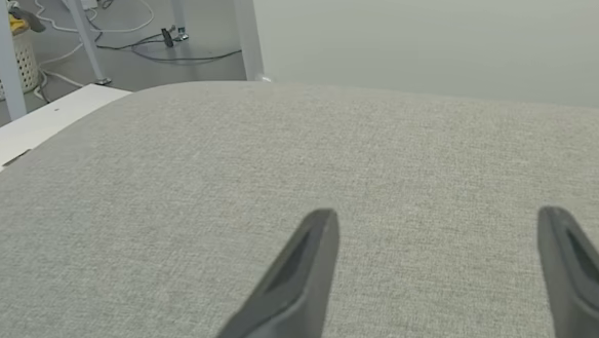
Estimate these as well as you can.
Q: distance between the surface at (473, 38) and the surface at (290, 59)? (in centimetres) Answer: About 26.4 cm.
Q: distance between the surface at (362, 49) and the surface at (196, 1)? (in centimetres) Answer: About 149.7 cm.
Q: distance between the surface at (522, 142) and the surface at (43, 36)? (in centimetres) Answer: About 171.7 cm.
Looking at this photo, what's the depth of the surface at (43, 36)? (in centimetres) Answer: Roughly 173.6 cm from the viewpoint.
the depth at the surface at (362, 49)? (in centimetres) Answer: Looks like 69.4 cm.
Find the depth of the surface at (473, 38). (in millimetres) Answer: About 620 mm from the camera.
